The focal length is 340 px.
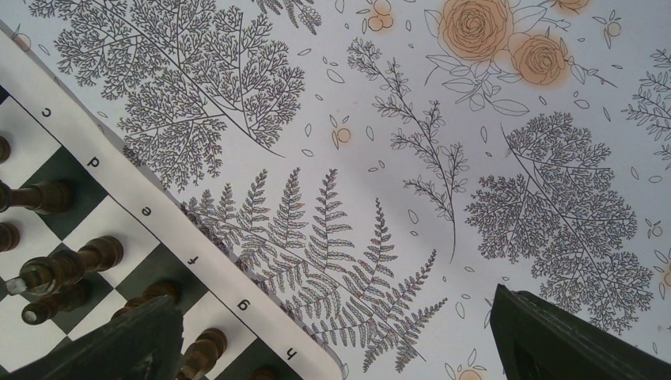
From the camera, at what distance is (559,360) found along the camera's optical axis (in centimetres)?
7.2

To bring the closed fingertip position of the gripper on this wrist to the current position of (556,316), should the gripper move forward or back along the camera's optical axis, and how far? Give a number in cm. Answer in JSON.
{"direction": "back", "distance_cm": 1.9}

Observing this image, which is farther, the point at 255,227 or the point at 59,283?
the point at 255,227

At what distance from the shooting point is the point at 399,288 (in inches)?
7.43

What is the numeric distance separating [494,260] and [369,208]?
0.076m

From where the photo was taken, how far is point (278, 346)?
0.188 meters

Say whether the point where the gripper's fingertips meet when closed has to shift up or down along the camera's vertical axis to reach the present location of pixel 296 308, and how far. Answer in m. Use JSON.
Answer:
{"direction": "down", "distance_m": 0.030}

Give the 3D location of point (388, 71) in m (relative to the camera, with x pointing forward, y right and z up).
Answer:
(0.184, 0.028, 0.066)

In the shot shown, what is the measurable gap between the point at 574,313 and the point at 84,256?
26.1 cm

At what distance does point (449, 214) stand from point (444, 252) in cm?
2.1

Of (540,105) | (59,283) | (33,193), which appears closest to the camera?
(59,283)

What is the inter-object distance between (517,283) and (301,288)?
0.122m

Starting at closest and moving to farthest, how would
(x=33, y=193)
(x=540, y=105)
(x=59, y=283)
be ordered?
1. (x=59, y=283)
2. (x=33, y=193)
3. (x=540, y=105)

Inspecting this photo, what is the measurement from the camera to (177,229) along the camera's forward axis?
0.184 metres

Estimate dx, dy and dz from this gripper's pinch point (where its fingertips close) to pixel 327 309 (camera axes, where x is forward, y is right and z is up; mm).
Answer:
(93, -7, -31)

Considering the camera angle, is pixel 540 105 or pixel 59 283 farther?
pixel 540 105

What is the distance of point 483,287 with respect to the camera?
0.622 feet

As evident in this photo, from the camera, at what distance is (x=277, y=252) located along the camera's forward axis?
18.7cm

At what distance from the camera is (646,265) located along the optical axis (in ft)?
0.625

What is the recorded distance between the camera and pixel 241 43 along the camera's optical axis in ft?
0.597

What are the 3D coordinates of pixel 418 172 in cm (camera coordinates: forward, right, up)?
(18.6, 4.5, 1.1)

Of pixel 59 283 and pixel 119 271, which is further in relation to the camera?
pixel 119 271

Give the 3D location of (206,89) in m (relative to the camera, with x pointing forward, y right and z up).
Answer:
(0.183, -0.071, 0.056)

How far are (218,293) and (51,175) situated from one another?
110 mm

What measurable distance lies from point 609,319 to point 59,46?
0.340 meters

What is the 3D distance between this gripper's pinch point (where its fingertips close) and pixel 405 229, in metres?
0.100

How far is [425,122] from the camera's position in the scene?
0.608 feet
